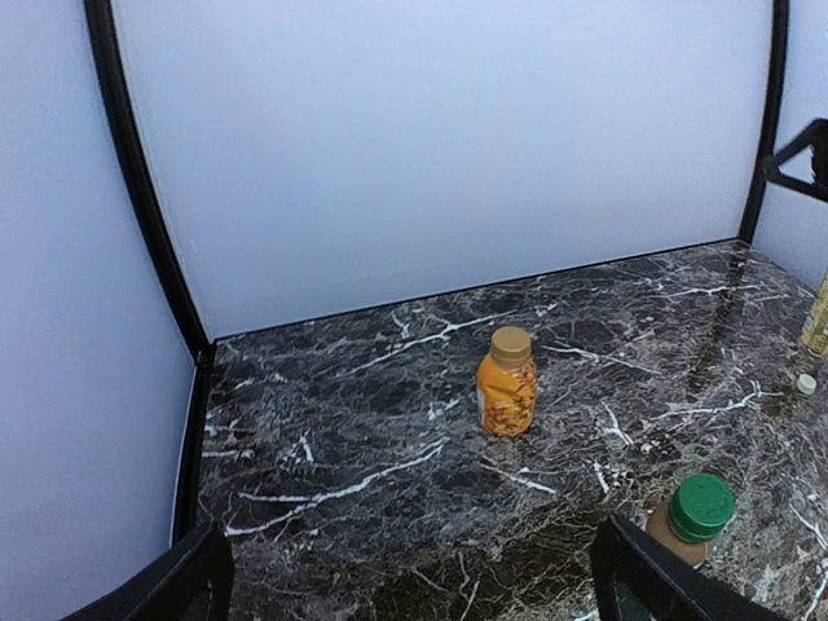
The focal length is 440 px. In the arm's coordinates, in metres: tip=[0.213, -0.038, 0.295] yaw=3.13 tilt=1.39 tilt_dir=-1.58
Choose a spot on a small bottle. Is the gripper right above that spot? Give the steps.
Small bottle: pixel (686, 524)
Spot straight below the gripper: below the image
Offset right in the image ~ 0.151 m
Offset up in the image ~ 0.049 m
Image right, in the arm's axes = (cos(yaw), sin(yaw)) = (cos(3.13), sin(3.13)) = (-1.000, 0.012)
Image up, in the arm's axes = (-sin(yaw), cos(yaw)) = (-0.012, -1.000)
Move = offset right * image right + offset up * image up = 0.151 * (-1.000, 0.012) + 0.049 * (-0.012, -1.000) = (-0.152, -0.047) m
Goal = tip + move = (0.213, -0.038) + (-0.152, -0.047) = (0.061, -0.085) m
Distance to move = sqrt((-0.152)**2 + (-0.047)**2) = 0.159 m
Lined up (within 0.02 m)? 0.159 >= 0.02, so no
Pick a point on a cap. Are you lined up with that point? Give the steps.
Cap: pixel (703, 505)
Spot straight below the gripper: below the image
Offset right in the image ~ 0.163 m
Offset up in the image ~ 0.055 m
Image right, in the arm's axes = (cos(yaw), sin(yaw)) = (cos(3.13), sin(3.13)) = (-1.000, 0.012)
Image up, in the arm's axes = (-sin(yaw), cos(yaw)) = (-0.012, -1.000)
Move = offset right * image right + offset up * image up = 0.163 * (-1.000, 0.012) + 0.055 * (-0.012, -1.000) = (-0.164, -0.053) m
Goal = tip + move = (0.213, -0.038) + (-0.164, -0.053) = (0.049, -0.091) m
Distance to move = sqrt((-0.164)**2 + (-0.053)**2) = 0.172 m
Lined up (within 0.02 m)? 0.172 >= 0.02, so no
